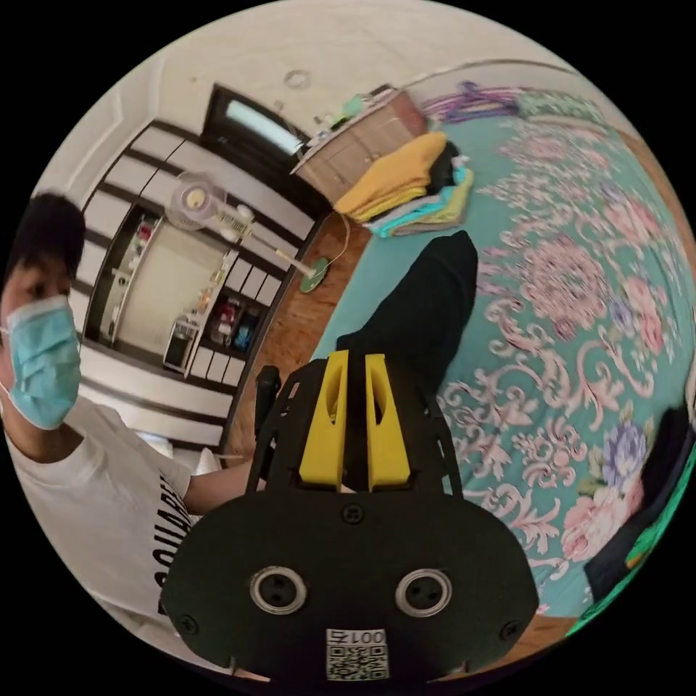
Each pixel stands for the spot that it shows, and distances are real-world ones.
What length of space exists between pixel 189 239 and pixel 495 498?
3109 millimetres

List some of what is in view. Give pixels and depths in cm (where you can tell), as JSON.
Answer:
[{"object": "black pants", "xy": [427, 304]}, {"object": "flowered bedspread", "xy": [581, 290]}, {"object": "white shirt", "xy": [87, 492]}, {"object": "standing fan", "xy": [211, 211], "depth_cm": 114.2}]

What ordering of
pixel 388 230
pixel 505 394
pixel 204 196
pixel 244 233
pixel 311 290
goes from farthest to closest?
pixel 311 290
pixel 244 233
pixel 204 196
pixel 388 230
pixel 505 394

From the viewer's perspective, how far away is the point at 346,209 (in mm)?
481

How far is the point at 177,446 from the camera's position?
6.991ft

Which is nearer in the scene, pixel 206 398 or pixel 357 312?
pixel 357 312

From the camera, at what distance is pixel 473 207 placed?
0.448 meters

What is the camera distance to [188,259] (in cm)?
183.6

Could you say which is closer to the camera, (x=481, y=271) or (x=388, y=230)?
(x=481, y=271)

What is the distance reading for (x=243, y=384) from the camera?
8.473 ft

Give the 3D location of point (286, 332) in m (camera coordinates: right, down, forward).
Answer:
(-0.707, -0.253, 2.185)

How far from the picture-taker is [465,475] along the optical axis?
30.0cm

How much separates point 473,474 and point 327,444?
36.8 cm

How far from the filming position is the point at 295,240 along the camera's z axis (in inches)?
93.97

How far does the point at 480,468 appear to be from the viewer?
11.28 inches

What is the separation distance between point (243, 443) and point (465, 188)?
118.09 inches

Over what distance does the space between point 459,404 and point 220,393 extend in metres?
2.911

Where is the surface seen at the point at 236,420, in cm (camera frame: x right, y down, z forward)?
(-161.9, 93.6, 257.2)
